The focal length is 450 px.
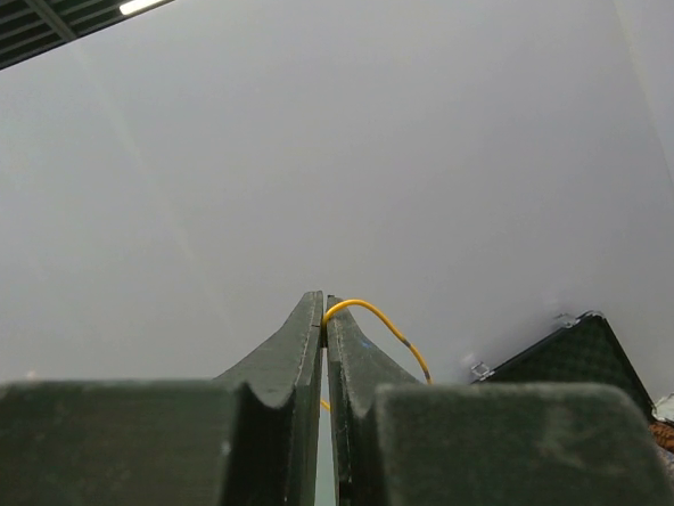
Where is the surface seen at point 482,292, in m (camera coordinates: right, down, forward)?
(0.248, 0.067, 0.766)

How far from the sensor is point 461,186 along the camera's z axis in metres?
0.734

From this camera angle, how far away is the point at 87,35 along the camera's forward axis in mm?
586

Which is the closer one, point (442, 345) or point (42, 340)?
point (42, 340)

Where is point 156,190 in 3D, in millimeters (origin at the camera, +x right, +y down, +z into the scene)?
(-257, -88, 629)

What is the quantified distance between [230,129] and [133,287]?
26.8cm

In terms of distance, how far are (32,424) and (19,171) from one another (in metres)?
0.698

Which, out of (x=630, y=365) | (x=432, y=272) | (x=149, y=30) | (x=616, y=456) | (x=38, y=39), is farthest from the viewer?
(x=38, y=39)

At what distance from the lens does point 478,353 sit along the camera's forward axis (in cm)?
77.8

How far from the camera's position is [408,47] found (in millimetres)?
685

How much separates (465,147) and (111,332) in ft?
2.009

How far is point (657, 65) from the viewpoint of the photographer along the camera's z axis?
74.8 centimetres

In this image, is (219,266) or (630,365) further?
(630,365)

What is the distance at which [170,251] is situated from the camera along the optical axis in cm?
64.3

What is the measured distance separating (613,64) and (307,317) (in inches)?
34.67

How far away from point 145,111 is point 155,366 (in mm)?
368

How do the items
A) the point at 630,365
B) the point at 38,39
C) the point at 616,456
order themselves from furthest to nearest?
1. the point at 38,39
2. the point at 630,365
3. the point at 616,456

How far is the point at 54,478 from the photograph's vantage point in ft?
0.096

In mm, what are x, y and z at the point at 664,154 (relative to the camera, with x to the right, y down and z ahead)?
(598, -180, 815)

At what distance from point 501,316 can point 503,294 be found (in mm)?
38

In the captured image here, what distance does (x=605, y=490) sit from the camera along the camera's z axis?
0.030 metres

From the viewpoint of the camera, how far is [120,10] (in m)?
2.094
